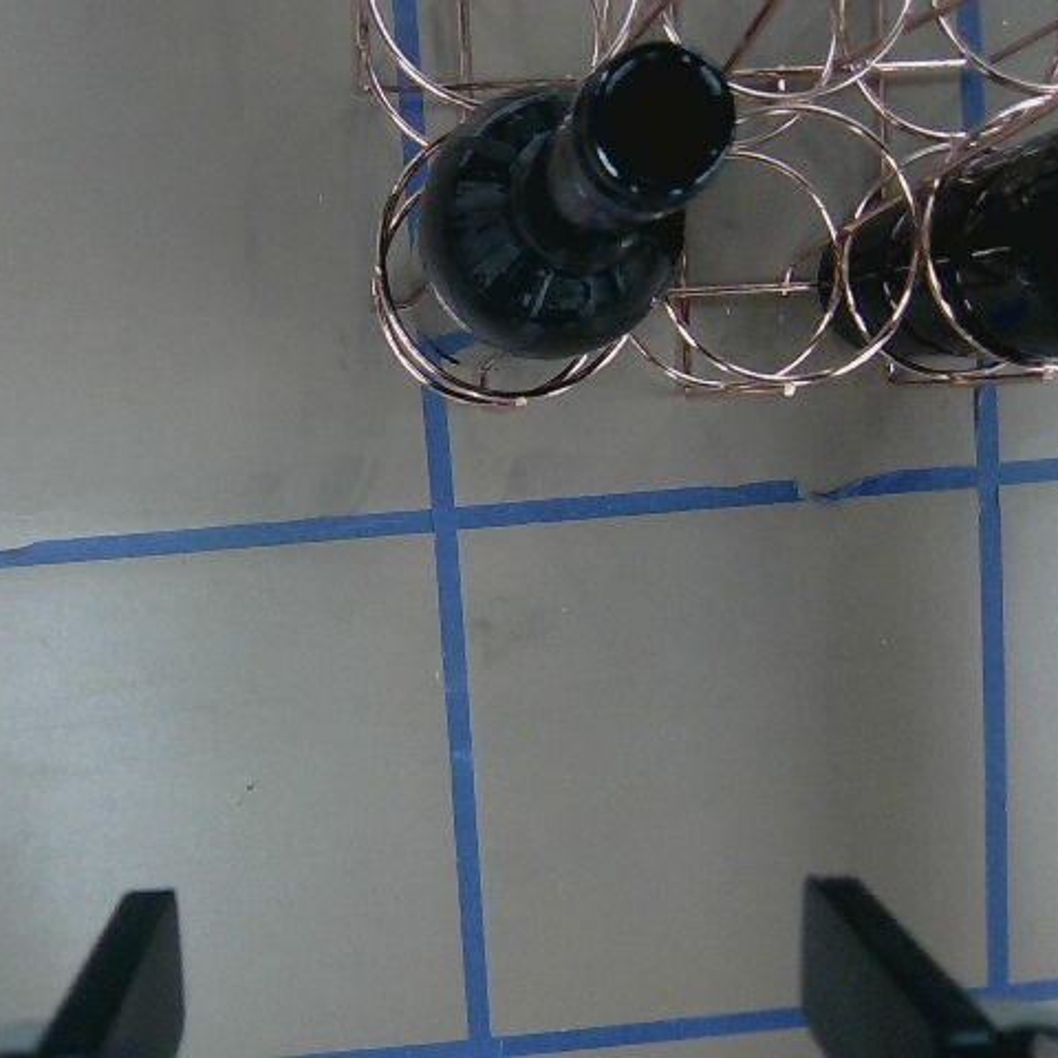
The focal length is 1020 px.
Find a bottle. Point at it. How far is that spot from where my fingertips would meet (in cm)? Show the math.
Where the fingertips would meet: at (485, 905), depth ≈ 16.0 cm
Bottle: at (558, 192), depth ≈ 20.8 cm
Ahead = object depth − fingertip depth = 20.8 − 16.0 = 4.8 cm
Right of the fingertips ≈ 1.8 cm
Down from the fingertips ≈ -12.7 cm
Distance = √(ahead² + right² + down²) = √(4.8² + 1.8² + (-12.7)²) = 13.7 cm
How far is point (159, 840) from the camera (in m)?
0.443
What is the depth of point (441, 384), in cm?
37.1
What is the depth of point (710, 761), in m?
0.448
